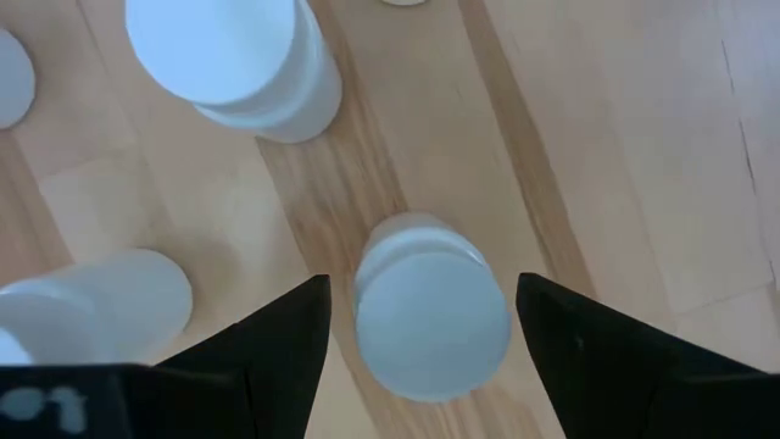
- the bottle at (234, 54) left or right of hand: left
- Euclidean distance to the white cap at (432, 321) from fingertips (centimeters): 2.2
